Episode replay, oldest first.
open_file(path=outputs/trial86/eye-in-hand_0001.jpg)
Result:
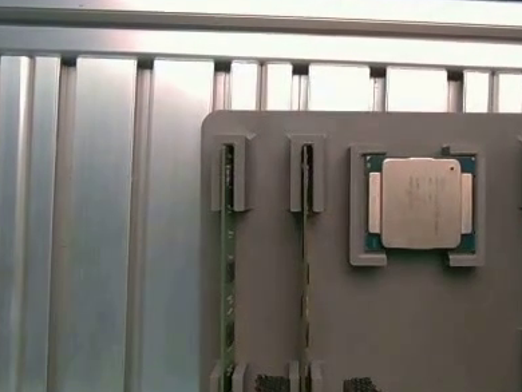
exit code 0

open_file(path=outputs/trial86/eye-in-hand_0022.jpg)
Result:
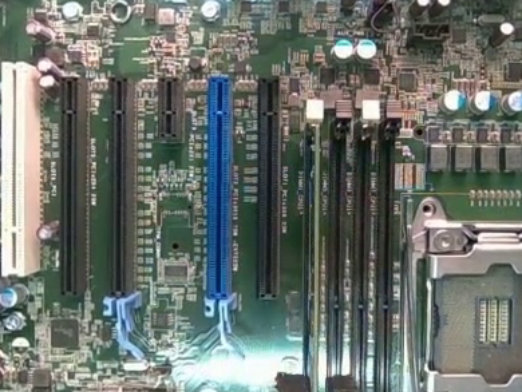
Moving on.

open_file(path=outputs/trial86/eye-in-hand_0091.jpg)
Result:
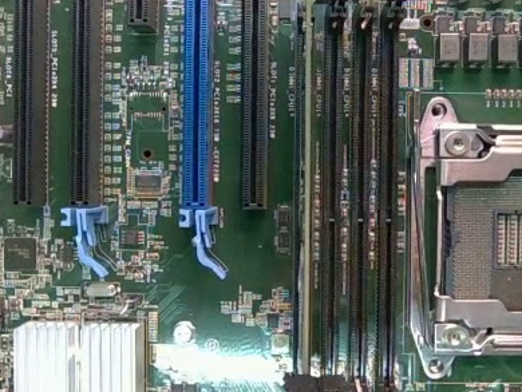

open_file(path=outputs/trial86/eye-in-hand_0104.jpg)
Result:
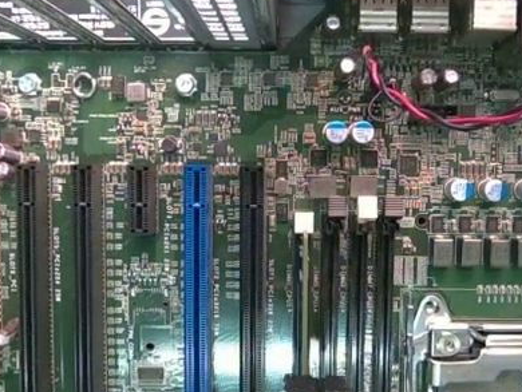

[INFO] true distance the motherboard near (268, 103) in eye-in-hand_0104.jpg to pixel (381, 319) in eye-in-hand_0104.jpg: 9 cm
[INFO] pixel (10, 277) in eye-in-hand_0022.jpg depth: 23 cm
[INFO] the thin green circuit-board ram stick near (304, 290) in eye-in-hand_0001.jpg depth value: 25 cm
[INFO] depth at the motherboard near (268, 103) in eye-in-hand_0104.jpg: 20 cm
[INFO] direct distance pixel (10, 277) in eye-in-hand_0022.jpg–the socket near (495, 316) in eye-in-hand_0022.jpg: 21 cm
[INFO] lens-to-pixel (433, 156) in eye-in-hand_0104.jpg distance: 20 cm
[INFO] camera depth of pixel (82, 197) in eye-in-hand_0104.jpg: 20 cm
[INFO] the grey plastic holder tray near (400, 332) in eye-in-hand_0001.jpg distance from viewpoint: 26 cm
